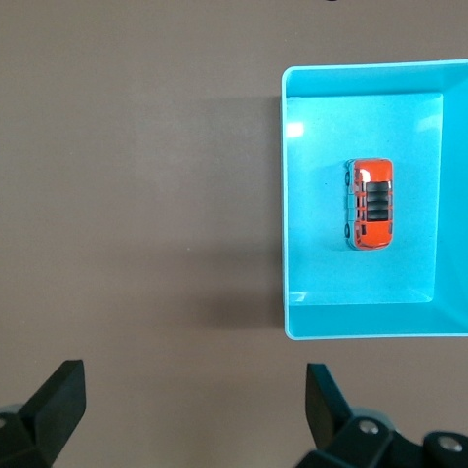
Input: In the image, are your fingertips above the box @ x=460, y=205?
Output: No.
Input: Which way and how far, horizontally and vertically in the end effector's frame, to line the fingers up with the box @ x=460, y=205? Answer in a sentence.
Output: Move the gripper 31.3 cm to the right and 6.2 cm up.
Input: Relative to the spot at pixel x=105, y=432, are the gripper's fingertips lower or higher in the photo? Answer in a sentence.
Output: The gripper's fingertips are higher in the photo.
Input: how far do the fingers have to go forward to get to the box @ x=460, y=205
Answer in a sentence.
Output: Along where the gripper points, the separation between its tips and the box @ x=460, y=205 is 31.5 cm.
